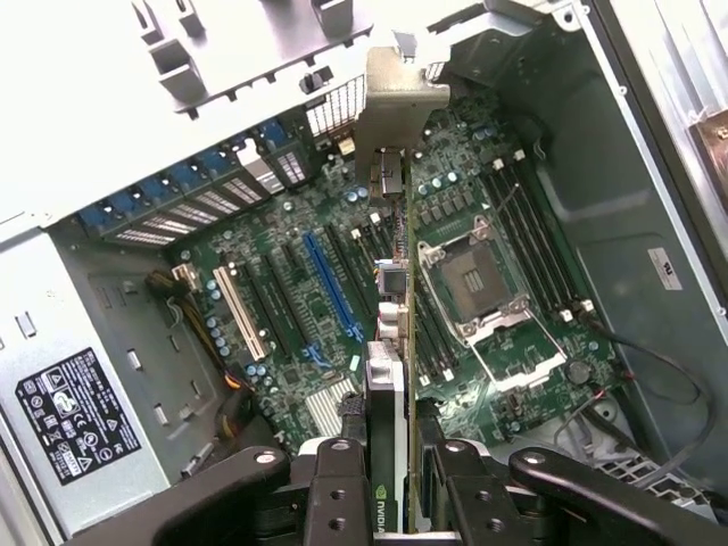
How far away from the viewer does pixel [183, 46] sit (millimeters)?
408 mm
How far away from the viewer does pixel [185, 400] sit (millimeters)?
317 mm
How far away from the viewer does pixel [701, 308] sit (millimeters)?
266 mm
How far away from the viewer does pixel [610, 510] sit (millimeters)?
85 mm
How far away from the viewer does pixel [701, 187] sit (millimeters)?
430 mm
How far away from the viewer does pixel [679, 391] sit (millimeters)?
333 mm
